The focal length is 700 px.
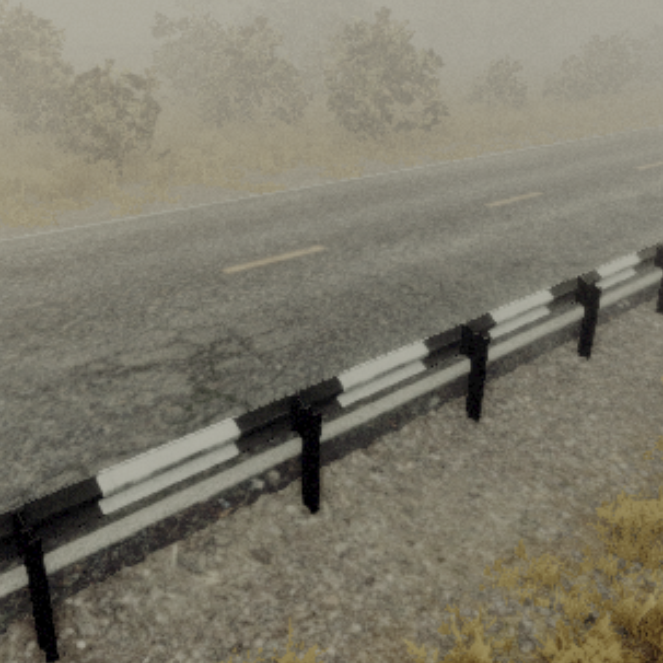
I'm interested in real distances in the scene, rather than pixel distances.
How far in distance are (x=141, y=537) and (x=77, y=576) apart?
1.57 ft

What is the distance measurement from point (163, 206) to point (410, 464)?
9.13 meters

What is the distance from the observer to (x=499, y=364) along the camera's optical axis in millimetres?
7572

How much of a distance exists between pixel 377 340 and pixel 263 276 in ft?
7.33

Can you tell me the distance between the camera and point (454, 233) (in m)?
11.4

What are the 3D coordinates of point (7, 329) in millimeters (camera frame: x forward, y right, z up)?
(7637, -3519, 53)

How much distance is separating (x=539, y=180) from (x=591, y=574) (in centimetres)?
1164

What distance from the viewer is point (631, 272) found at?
8727 mm

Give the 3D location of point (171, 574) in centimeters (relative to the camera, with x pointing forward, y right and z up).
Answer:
(485, -107, -161)

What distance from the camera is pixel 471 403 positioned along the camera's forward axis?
670 centimetres

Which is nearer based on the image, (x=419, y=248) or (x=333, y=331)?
(x=333, y=331)

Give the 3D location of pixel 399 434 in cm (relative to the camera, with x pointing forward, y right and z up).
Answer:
(644, 62, -91)

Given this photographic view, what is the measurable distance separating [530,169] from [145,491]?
13.9 metres

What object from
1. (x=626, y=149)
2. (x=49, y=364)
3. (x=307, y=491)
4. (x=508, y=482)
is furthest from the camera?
(x=626, y=149)

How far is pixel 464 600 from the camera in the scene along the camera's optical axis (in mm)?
4755

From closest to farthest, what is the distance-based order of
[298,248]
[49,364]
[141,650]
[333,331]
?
[141,650]
[49,364]
[333,331]
[298,248]

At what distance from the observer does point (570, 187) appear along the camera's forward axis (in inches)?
574

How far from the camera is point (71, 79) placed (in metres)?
18.1

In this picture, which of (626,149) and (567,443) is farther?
(626,149)

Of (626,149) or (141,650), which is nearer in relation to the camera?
(141,650)

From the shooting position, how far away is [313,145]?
18.4 meters

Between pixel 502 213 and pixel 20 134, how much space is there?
1376 centimetres

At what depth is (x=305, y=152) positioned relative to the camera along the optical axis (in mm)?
18061
